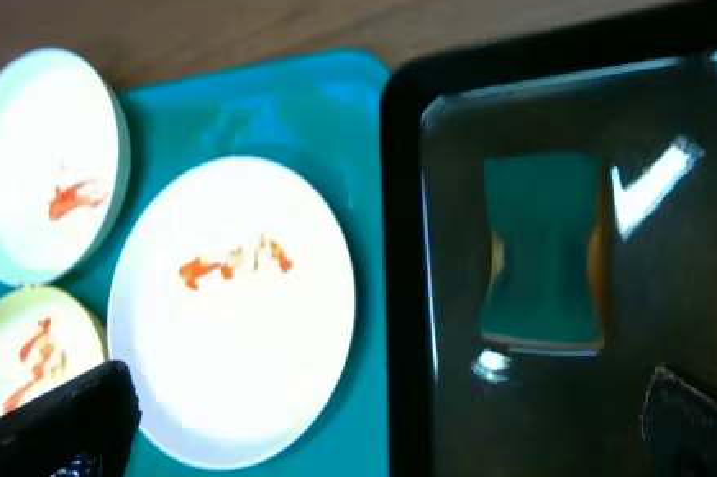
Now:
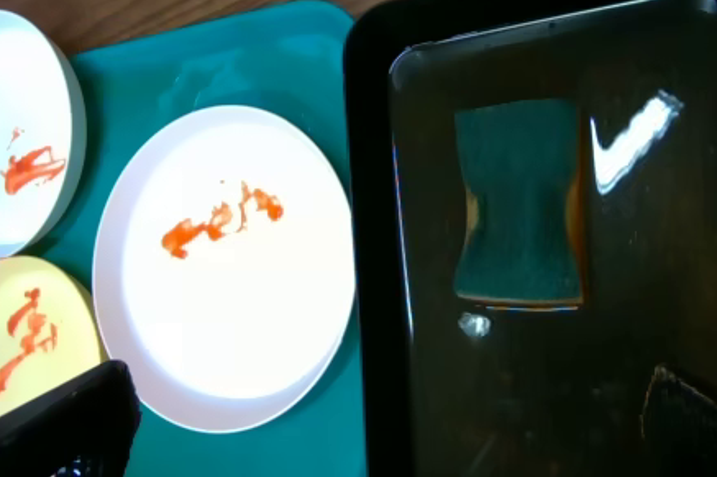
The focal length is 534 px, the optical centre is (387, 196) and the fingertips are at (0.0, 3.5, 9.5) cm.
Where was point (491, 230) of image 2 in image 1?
[515, 273]
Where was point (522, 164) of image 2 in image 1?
[547, 213]
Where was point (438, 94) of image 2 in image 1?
[468, 142]
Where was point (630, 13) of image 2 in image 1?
[650, 75]
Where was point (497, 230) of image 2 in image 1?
[522, 274]
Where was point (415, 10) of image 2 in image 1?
[447, 64]
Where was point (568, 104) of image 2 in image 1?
[590, 158]
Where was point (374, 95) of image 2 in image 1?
[407, 141]
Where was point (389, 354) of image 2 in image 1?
[414, 382]
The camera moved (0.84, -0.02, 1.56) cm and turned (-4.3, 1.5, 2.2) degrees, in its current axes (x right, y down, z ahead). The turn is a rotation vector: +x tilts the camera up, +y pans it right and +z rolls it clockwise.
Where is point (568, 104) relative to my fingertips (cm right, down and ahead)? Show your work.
In image 1: (590, 158)
Lens distortion: small
Without the rotation = (590, 158) rotated by (4.3, -1.5, -2.2) degrees = (573, 110)
Shift in y = 110 - 104 = 6 px, too small to triangulate
Estimated depth: about 23.7 cm
Right of the camera = (x - centre x) * depth / focal length = (568 - 387) * 23.7 / 534 = 8.0 cm
Down from the camera = (y - centre y) * depth / focal length = (104 - 196) * 23.7 / 534 = -4.1 cm
Offset = (right, down, depth) - fingertips = (8.0, -4.1, 23.7) - (0.0, 3.5, 9.5) = (8.0, -7.6, 14.2) cm
Is that point where the fingertips would close? no
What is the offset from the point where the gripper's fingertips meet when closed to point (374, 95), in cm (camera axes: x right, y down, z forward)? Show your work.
In image 1: (407, 141)
Lens distortion: small
Without the rotation = (407, 141) rotated by (4.3, -1.5, -2.2) degrees = (390, 100)
Shift in x = 390 - 374 = 16 px
Pixels from centre = 390 - 387 = 3 px
Depth = (focal length * move right - pixels from centre * move ahead) / shift = (534 * 0.84 - 3 * 1.56) / 16 = (448.56 - 4.68) / 16 = 443.88 / 16 = 27.7 cm
Right of the camera = (x - centre x) * depth / focal length = (374 - 387) * 27.7 / 534 = -0.7 cm
Down from the camera = (y - centre y) * depth / focal length = (95 - 196) * 27.7 / 534 = -5.2 cm
Offset = (right, down, depth) - fingertips = (-0.7, -5.2, 27.7) - (0.0, 3.5, 9.5) = (-0.7, -8.7, 18.2) cm
Is that point where the fingertips would close? no
